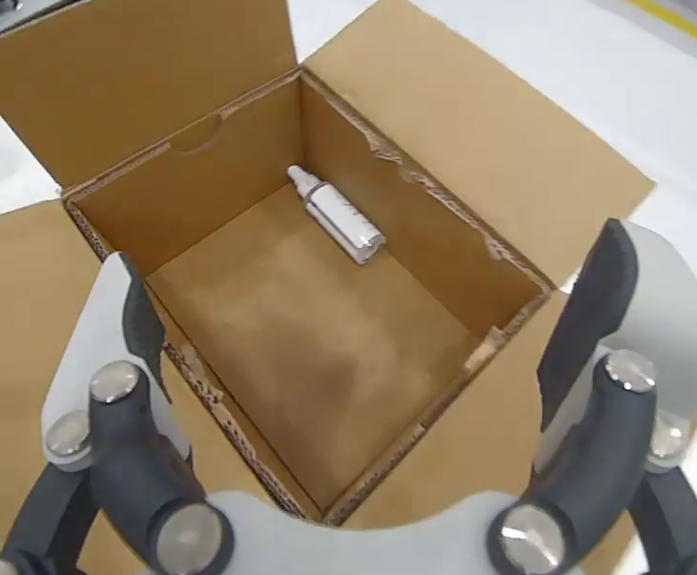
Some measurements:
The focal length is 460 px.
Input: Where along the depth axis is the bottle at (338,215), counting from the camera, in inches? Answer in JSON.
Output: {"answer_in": 19}
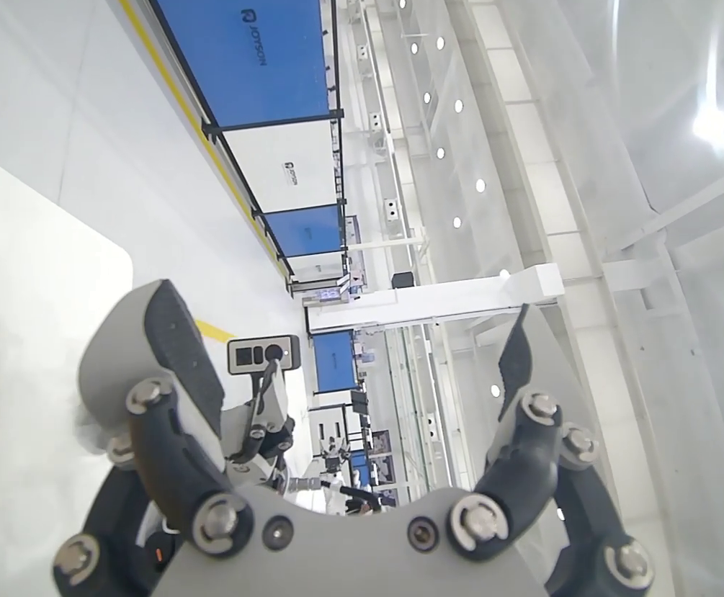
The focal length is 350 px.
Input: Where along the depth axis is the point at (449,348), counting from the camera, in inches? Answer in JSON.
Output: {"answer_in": 291}
